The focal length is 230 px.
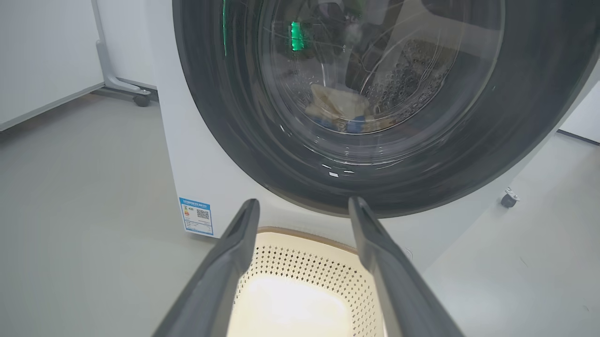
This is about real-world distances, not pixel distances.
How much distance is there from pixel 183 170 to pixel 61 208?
0.376m

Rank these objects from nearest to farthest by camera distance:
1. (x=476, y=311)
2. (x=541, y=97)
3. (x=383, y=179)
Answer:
(x=541, y=97) < (x=383, y=179) < (x=476, y=311)

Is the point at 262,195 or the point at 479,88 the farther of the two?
the point at 262,195

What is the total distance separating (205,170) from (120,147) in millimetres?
516

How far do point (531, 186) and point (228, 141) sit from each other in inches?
58.71

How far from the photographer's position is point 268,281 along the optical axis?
46.3 cm

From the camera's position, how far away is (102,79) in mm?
848

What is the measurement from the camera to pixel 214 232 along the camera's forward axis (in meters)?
0.482

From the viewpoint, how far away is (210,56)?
0.256 m

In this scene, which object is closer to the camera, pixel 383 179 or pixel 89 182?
pixel 383 179

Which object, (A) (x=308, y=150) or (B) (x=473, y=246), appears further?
(B) (x=473, y=246)

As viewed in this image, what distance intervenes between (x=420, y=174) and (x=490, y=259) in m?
0.566

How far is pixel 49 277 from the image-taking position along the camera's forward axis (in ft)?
1.249

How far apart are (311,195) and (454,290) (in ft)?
1.568

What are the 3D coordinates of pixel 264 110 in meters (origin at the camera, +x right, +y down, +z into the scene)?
(-0.049, -0.074, 0.314)

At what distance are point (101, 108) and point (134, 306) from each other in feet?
2.736

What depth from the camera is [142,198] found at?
56.4cm

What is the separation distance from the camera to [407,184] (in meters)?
0.329

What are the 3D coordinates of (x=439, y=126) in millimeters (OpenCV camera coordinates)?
(193, -53, 312)

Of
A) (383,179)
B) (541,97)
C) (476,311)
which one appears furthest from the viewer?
(476,311)

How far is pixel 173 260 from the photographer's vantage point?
1.497 ft

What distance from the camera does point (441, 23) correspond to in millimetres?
251

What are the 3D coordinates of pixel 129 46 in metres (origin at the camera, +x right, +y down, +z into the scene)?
(-0.605, -0.421, 0.776)
